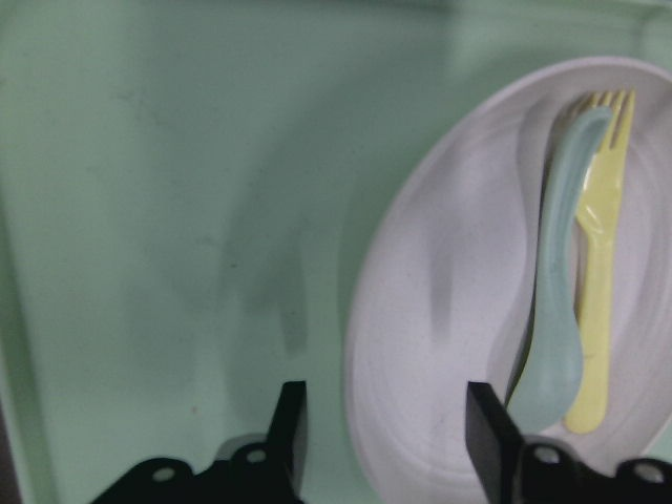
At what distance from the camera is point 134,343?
14.5 centimetres

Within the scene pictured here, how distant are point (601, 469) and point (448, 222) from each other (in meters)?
0.170

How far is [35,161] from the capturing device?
0.124 metres

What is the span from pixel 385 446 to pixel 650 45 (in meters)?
0.196

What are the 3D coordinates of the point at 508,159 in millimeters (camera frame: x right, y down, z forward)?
(63, -35, 180)

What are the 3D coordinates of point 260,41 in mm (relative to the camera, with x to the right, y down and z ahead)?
(-22, -60, 138)

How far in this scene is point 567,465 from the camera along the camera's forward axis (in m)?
0.107

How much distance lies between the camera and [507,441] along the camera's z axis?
12.0 centimetres

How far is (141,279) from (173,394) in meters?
0.039

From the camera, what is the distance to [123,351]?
144 millimetres

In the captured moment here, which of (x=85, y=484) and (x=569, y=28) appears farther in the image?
(x=569, y=28)

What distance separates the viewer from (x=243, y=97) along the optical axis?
5.50 inches

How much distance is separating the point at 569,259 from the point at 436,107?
92mm

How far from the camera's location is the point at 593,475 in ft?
0.363

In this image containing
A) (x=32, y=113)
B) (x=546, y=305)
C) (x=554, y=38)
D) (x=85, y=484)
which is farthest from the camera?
(x=546, y=305)

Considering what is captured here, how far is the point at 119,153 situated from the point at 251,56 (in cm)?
4.6

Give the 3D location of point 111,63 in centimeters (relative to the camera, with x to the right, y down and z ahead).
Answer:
(-5.8, -4.9, 12.5)

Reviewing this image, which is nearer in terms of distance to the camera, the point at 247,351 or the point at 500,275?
the point at 247,351

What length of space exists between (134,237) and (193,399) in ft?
0.183

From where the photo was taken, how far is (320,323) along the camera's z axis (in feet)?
0.549

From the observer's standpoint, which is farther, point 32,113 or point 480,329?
point 480,329

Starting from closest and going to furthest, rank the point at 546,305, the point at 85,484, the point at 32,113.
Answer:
the point at 32,113 → the point at 85,484 → the point at 546,305

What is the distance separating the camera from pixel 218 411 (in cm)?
16.1
